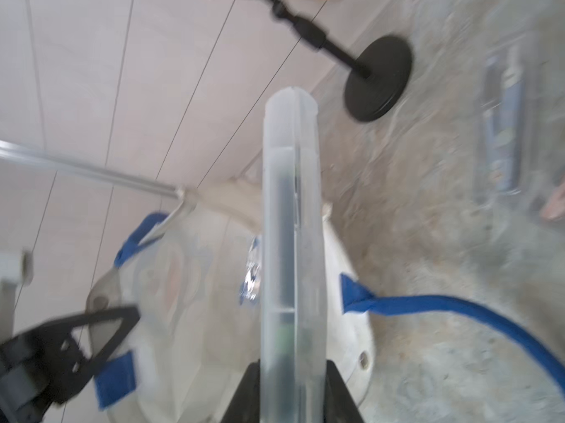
Nearer to camera: the spot at (389, 121), or the spot at (118, 385)?
spot at (118, 385)

Which one is less deep in the scene, the spot at (448, 63) or the spot at (249, 88)?
spot at (448, 63)

The spot at (389, 121) to the spot at (437, 115), how far (millimeters)? Digits only.
70

